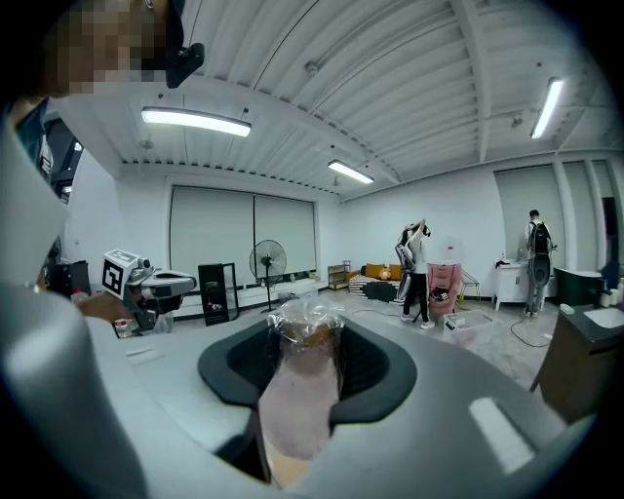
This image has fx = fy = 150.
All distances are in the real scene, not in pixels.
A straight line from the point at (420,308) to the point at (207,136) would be 3.94 meters long.
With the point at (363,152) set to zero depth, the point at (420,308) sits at -0.40 meters.
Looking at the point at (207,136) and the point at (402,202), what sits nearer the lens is the point at (207,136).
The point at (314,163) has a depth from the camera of 2.71 meters.
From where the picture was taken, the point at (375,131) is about 1.75 meters away.
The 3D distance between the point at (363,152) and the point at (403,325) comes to 2.83 meters.
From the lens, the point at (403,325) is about 1.89 meters away.
